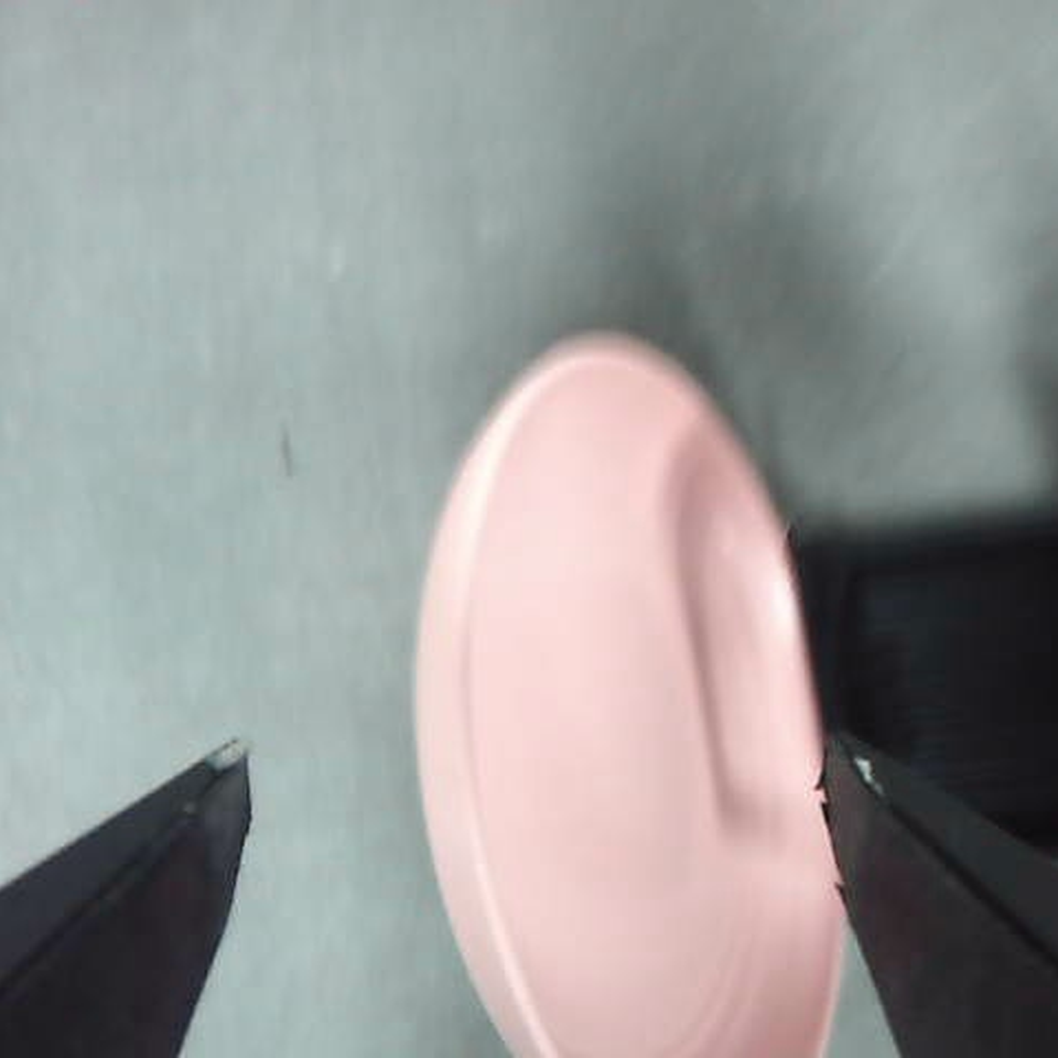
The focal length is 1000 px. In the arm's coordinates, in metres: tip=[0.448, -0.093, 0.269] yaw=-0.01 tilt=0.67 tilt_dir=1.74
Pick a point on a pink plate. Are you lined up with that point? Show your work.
Pink plate: pixel (622, 706)
Where the gripper would land if lowered straight down: (622, 802)
Error right in the picture ≈ 0.000 m
Error up in the picture ≈ 0.025 m
Picture right, in the arm's axes = (cos(yaw), sin(yaw)) = (cos(-0.01), sin(-0.01)) = (1.000, -0.010)
Picture up, in the arm's axes = (-sin(yaw), cos(yaw)) = (0.010, 1.000)
Move = error right · picture right + error up · picture up = 0.000 · (1.000, -0.010) + 0.025 · (0.010, 1.000) = (0.000, 0.025) m
Goal = tip + move = (0.448, -0.093) + (0.000, 0.025) = (0.448, -0.068) m
Distance to move = √(0.000² + 0.025²) = 0.025 m
Lined up (within 0.02 m)? 0.025 ≥ 0.02, so no
